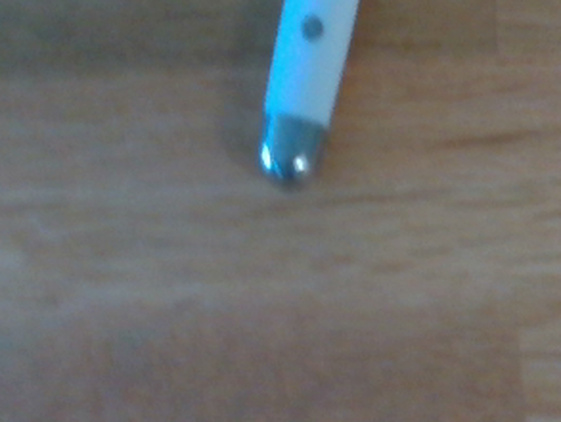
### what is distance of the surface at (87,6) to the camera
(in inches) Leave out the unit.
10.7

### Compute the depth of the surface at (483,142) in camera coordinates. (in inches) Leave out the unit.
10.3

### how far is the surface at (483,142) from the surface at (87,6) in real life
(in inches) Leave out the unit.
3.8

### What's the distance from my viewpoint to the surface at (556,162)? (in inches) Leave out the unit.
10.2

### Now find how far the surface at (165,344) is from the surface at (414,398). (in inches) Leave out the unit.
2.2

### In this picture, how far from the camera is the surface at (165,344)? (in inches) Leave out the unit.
10.3

